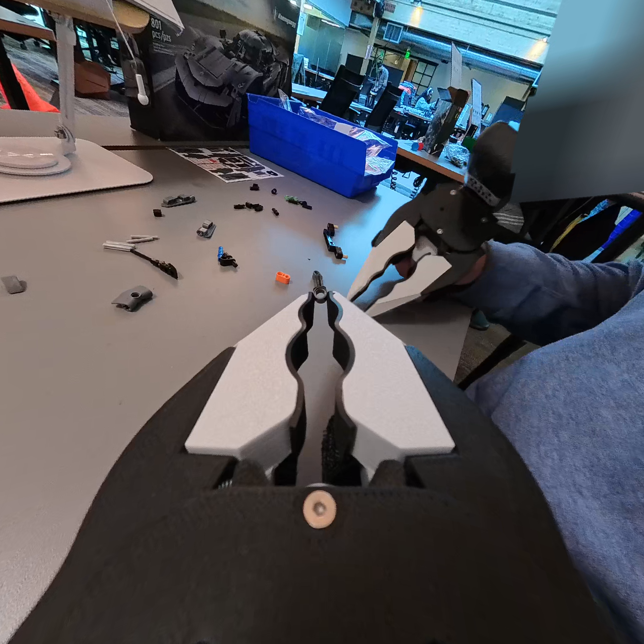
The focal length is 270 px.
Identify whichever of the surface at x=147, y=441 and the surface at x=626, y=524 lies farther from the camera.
the surface at x=626, y=524
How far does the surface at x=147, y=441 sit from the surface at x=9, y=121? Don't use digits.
sixty-two centimetres
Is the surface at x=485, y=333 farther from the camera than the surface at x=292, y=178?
yes
